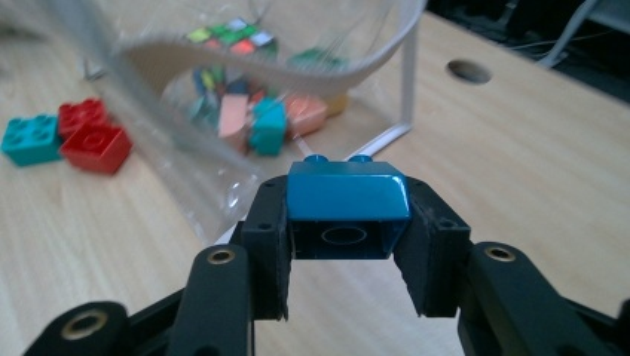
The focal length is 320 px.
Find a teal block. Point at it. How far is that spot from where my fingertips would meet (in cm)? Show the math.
Where the fingertips would meet: pixel (340, 202), depth: about 11.2 cm
Teal block: pixel (31, 141), depth: about 22.9 cm
Ahead = object depth - fingertip depth = 22.9 - 11.2 = 11.7 cm
Right of the fingertips: about -21.0 cm
Down from the fingertips: about -3.5 cm
Distance = sqrt(ahead^2 + right^2 + down^2) = sqrt(11.7^2 + (-21.0)^2 + (-3.5)^2) = 24.3 cm
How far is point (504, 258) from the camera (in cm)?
6.6
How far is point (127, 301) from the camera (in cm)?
18.4
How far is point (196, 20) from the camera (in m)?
0.390
